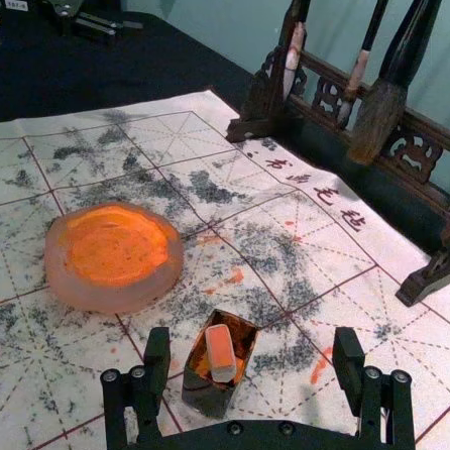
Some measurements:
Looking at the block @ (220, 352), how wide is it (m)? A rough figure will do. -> Roughly 0.01 m
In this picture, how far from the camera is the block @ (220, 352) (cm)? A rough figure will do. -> Roughly 16 cm
